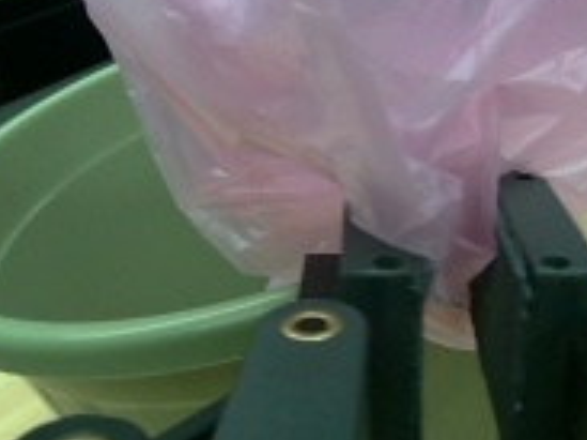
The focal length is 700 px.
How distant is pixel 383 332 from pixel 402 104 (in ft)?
0.106

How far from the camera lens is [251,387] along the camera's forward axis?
0.064 metres

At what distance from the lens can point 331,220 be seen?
4.22 inches

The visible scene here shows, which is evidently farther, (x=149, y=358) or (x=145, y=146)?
(x=145, y=146)

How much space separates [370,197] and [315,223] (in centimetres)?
1.6

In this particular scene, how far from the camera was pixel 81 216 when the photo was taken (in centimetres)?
29.5

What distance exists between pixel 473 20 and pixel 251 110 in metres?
0.034

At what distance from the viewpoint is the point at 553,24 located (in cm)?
9.5

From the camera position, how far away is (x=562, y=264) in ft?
0.253

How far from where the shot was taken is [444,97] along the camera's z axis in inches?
3.79

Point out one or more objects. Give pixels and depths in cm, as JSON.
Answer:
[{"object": "pink bag", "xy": [508, 65], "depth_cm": 9.6}]

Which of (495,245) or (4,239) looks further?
(4,239)

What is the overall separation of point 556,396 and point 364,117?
43 millimetres

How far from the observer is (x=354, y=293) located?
0.084m

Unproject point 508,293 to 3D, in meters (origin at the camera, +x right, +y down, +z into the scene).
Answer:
(0.026, 0.009, 0.082)

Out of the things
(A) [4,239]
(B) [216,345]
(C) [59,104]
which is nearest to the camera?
(B) [216,345]

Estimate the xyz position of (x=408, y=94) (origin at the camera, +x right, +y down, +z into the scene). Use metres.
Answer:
(0.016, -0.018, 0.096)

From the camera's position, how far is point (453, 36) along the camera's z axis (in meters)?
0.095
